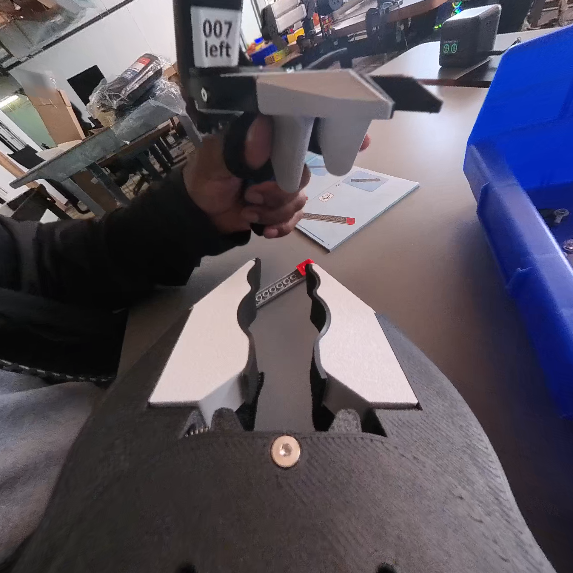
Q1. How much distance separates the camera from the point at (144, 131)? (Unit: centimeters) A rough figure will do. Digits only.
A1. 146

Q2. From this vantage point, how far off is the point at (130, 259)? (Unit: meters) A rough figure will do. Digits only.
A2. 0.26

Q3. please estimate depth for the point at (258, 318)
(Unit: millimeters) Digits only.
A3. 228

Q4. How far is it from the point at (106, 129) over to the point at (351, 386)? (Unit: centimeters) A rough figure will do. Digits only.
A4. 198

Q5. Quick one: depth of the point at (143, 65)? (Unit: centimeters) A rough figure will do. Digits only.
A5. 131

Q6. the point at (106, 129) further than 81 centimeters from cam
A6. yes

